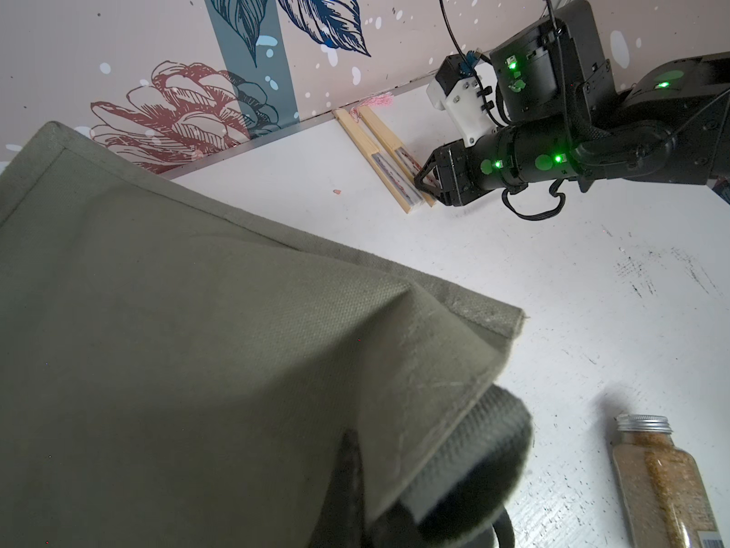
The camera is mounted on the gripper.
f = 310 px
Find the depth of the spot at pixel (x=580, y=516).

Approximately 31 cm.

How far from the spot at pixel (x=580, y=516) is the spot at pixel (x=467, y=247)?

Approximately 29 cm.

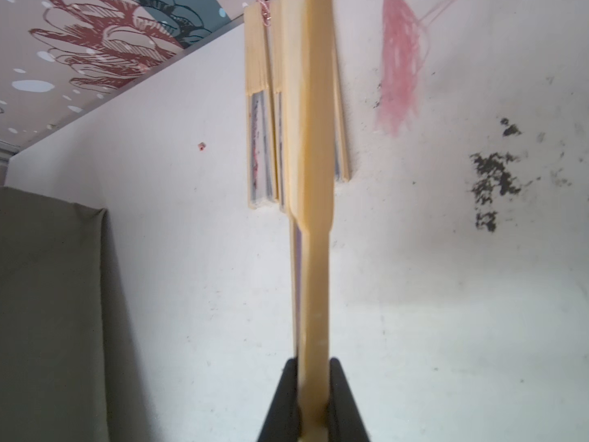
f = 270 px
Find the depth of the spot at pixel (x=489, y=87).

Approximately 17 cm.

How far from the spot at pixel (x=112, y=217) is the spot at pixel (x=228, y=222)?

Approximately 20 cm.

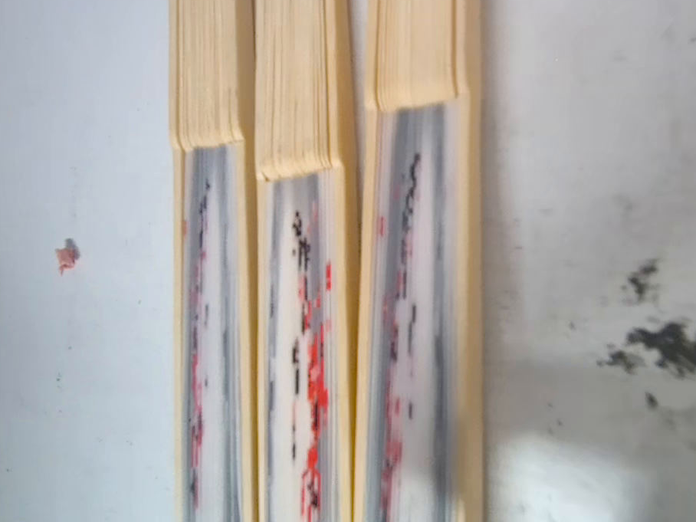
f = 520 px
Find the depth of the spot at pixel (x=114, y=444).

Approximately 20 cm.

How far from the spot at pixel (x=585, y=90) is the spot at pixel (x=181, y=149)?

Approximately 11 cm.

